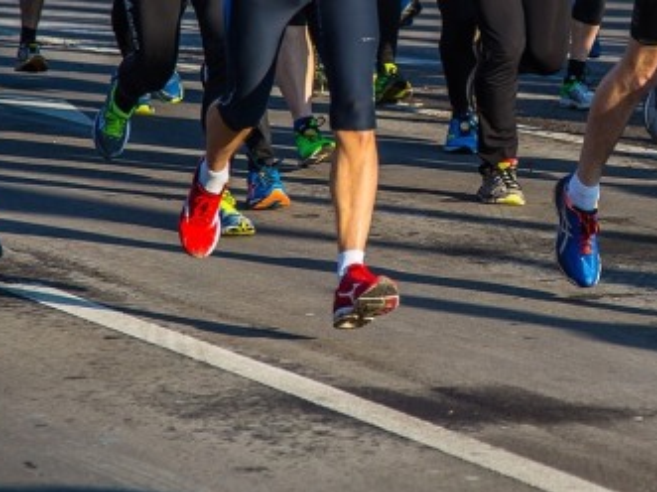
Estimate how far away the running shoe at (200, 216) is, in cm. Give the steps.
Edge pixels: (195, 176), (194, 257)
Actual span across the line of sight: about 29.6 cm
Span in the image = sqrt((195 - 194)^2 + (257 - 176)^2) = 81 px
Focal length: about 2250 px
Distance from the camera = focal length * actual span / span in the image = 2250 * 29.6 / 81 = 822.2 cm
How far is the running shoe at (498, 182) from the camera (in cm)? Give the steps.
Edge pixels: (476, 194), (524, 194)
Actual span across the line of sight: about 21.2 cm
Span in the image = 524 - 476 = 48 px
Distance from the camera = focal length * actual span / span in the image = 2250 * 21.2 / 48 = 993.8 cm
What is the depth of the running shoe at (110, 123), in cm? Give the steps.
Edge pixels: (116, 78), (108, 159)
Actual span across the line of sight: about 37.5 cm
Span in the image = sqrt((116 - 108)^2 + (159 - 78)^2) = 81 px
Distance from the camera = focal length * actual span / span in the image = 2250 * 37.5 / 81 = 1041.7 cm
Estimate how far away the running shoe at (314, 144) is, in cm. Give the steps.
Edge pixels: (312, 115), (312, 165)
Actual span across the line of sight: about 24.3 cm
Span in the image = 165 - 115 = 50 px
Distance from the camera = focal length * actual span / span in the image = 2250 * 24.3 / 50 = 1093.5 cm
